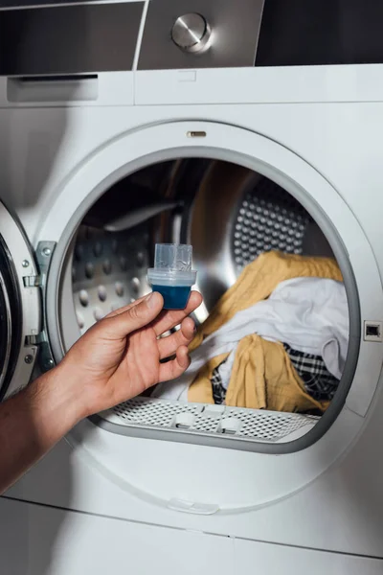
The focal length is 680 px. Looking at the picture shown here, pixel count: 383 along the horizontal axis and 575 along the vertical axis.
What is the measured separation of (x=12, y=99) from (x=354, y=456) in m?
0.75

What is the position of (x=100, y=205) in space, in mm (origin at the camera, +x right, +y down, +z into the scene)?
(-174, -156, 1304)

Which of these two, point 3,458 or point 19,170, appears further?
point 19,170

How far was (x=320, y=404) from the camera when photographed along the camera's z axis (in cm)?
116

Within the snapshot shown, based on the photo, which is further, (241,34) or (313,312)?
(313,312)

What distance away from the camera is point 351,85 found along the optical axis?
0.91 m

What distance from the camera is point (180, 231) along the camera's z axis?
4.68 ft

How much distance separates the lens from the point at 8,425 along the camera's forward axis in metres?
0.89

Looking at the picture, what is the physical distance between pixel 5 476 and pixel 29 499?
0.26 m

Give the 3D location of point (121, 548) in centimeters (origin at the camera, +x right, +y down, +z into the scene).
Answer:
(-11, 40, 106)

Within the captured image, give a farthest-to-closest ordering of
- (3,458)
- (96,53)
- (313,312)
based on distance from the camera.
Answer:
(313,312), (96,53), (3,458)

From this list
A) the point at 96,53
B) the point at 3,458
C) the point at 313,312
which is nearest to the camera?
the point at 3,458

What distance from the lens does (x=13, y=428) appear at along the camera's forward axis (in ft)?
2.92

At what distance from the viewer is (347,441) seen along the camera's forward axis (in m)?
0.93

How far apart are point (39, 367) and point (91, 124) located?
1.28ft

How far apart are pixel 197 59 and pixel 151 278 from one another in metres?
0.34

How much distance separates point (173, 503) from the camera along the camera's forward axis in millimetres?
1034

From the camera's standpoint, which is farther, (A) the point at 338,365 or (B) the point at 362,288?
(A) the point at 338,365

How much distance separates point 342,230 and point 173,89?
318mm

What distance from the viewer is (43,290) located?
1.08 m

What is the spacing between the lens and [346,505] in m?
0.94

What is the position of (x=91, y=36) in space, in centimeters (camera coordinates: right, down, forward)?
(-15, -38, 104)

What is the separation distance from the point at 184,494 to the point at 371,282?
0.43 m
